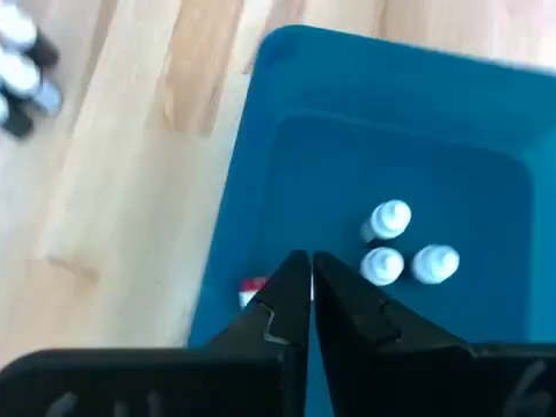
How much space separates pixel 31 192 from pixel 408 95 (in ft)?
0.753

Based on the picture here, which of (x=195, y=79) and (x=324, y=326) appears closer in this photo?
(x=324, y=326)

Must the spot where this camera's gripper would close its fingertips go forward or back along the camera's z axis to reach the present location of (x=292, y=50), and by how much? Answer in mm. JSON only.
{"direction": "forward", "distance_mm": 86}

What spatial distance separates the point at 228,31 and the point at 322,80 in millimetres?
89

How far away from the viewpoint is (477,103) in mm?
207

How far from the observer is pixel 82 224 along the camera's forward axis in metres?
0.223

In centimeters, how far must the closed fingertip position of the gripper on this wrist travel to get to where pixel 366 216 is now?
12.5

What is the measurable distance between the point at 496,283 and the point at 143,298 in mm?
203

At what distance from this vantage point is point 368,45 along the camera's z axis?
187 millimetres

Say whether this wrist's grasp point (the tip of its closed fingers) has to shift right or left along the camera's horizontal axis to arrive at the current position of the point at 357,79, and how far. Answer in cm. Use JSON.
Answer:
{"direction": "right", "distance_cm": 3.2}

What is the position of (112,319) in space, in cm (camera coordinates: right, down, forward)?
(-9.2, 6.2, 21.0)

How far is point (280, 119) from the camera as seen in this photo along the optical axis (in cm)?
23.9

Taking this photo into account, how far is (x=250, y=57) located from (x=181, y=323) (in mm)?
175

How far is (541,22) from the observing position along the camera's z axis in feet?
0.860

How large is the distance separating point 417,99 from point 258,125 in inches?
3.59

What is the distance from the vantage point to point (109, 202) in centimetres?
22.7

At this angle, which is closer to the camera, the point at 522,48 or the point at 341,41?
the point at 341,41

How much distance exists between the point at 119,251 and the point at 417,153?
0.190 metres

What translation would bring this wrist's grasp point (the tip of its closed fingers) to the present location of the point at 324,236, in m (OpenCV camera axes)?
(0.016, -0.002, 0.113)

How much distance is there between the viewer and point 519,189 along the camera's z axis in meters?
0.230

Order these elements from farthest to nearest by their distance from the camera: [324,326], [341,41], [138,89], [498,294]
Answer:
[138,89] → [498,294] → [341,41] → [324,326]

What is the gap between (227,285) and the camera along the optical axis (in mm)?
201

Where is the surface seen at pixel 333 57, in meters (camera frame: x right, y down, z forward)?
(0.029, -0.079, 0.196)

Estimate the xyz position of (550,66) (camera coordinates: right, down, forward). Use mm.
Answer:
(186, -97, 253)

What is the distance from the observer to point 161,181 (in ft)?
0.757

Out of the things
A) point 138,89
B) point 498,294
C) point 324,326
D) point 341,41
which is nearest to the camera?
point 324,326
